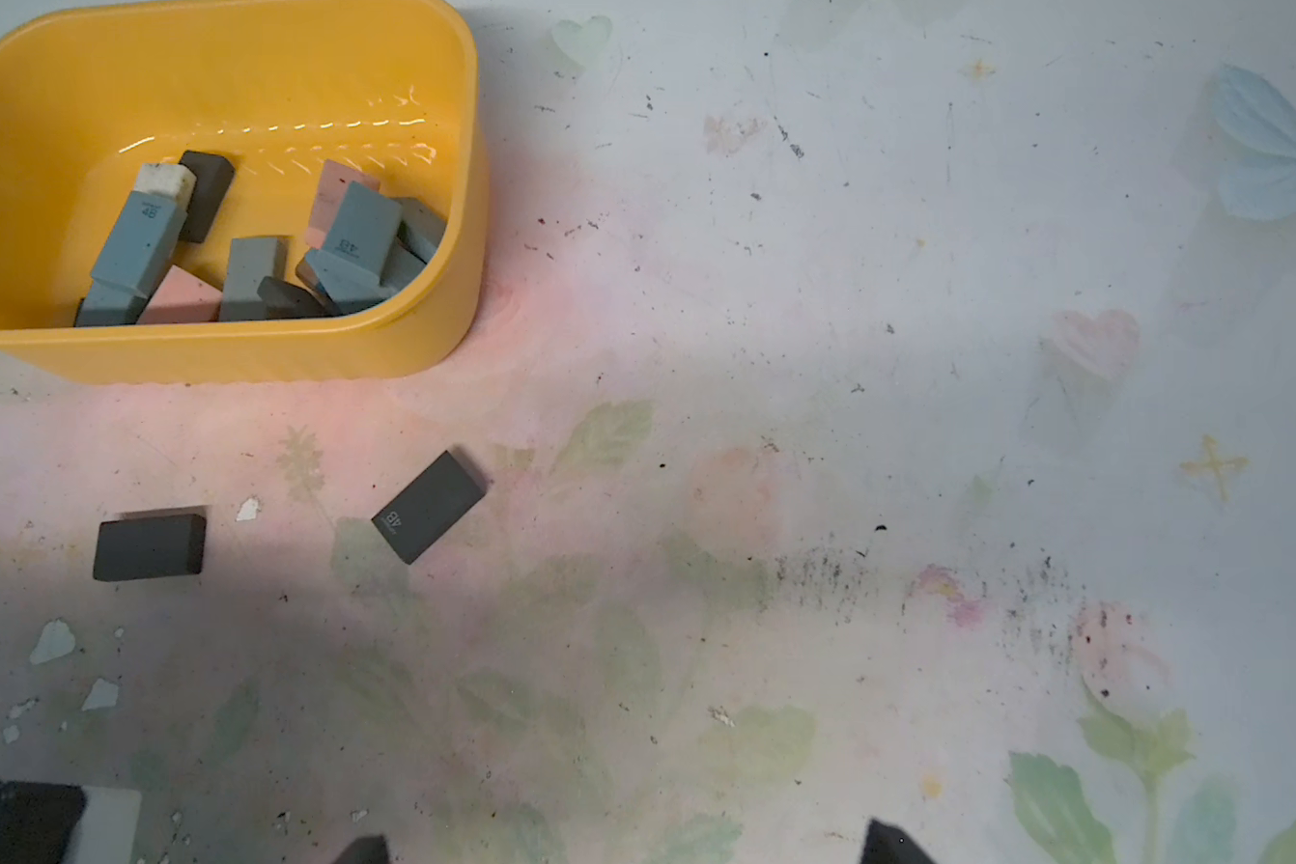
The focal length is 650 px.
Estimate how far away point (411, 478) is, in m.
0.301
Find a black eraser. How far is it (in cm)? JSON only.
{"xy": [431, 504], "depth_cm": 28.8}
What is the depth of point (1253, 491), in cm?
27.0
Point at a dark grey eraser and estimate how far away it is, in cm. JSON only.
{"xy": [211, 166], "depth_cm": 34.1}
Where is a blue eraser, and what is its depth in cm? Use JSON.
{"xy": [366, 222], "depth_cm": 28.6}
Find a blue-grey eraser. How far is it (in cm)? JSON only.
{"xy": [141, 242], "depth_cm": 30.8}
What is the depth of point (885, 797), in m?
0.250
